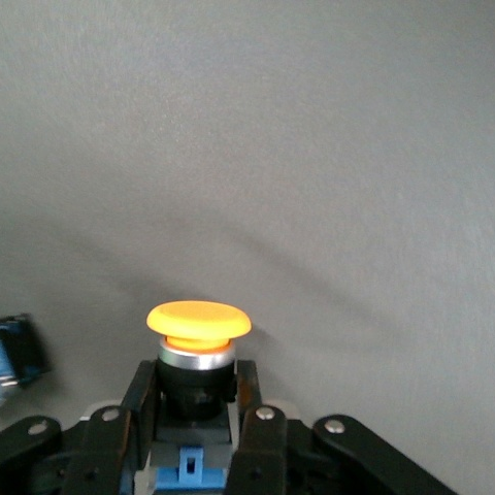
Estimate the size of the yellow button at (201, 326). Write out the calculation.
Actual span ≈ 3.8 cm
Endpoints: (149, 326), (251, 326)
Span in pixels = 251 - 149 = 102 px
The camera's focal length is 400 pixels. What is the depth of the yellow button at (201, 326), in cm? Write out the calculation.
Distance from the camera = focal length * actual span / span in pixels = 400 * 3.8 / 102 = 14.9 cm
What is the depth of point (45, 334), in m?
0.201
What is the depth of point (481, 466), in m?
0.182
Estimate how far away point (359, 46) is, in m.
0.180
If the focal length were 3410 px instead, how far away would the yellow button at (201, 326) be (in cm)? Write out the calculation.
Distance from the camera = focal length * actual span / span in pixels = 3410 * 3.8 / 102 = 127.0 cm
